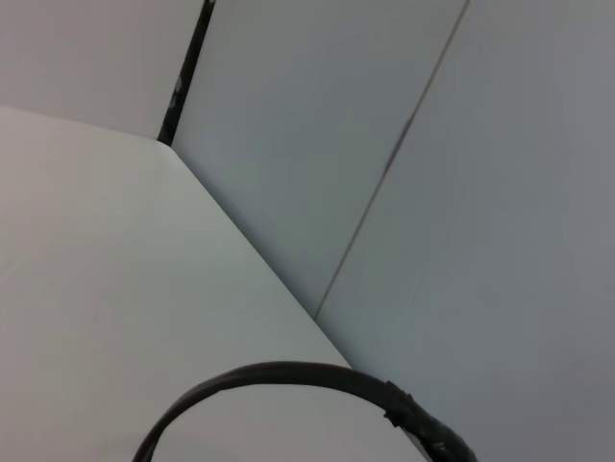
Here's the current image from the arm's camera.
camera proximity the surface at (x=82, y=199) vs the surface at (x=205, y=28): surface at (x=82, y=199)
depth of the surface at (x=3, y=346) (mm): 352
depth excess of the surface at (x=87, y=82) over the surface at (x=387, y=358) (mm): 223
